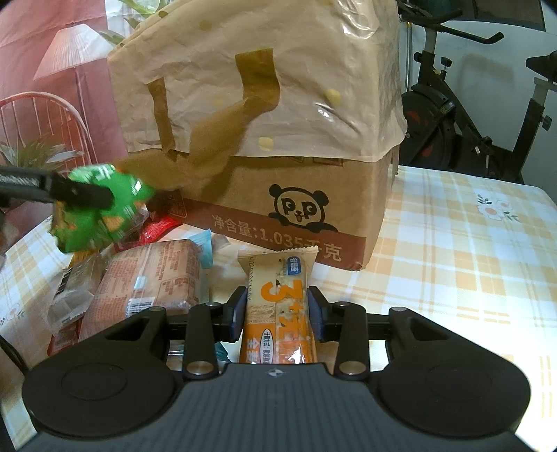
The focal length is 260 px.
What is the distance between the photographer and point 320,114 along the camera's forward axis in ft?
0.448

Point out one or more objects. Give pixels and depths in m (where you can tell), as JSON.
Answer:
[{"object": "brown cracker pack", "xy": [149, 281], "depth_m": 0.153}, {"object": "clear wrapper", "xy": [69, 295]}, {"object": "orange biscuit bar", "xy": [278, 302], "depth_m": 0.114}, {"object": "panda logo", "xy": [300, 209], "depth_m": 0.184}, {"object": "red packet", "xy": [157, 230], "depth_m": 0.264}]

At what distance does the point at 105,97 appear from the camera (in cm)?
48.8

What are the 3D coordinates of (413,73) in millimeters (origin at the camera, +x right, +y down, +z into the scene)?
(818, -922, 1178)

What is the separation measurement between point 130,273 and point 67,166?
527 millimetres

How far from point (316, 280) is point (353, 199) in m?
0.068

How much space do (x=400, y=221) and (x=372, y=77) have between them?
161 mm

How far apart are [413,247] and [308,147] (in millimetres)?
130

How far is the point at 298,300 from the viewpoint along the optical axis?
0.372ft

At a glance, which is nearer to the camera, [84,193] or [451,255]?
[84,193]

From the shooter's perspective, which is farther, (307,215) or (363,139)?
(307,215)

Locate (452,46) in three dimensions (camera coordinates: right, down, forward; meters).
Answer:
(0.905, -0.936, 0.843)

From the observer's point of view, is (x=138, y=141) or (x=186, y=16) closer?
(x=186, y=16)

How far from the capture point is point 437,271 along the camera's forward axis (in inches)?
6.87

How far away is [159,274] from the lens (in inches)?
6.22

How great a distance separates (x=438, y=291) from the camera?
0.159 meters

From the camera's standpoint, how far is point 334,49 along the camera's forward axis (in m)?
0.110

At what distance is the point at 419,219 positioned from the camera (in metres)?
0.235
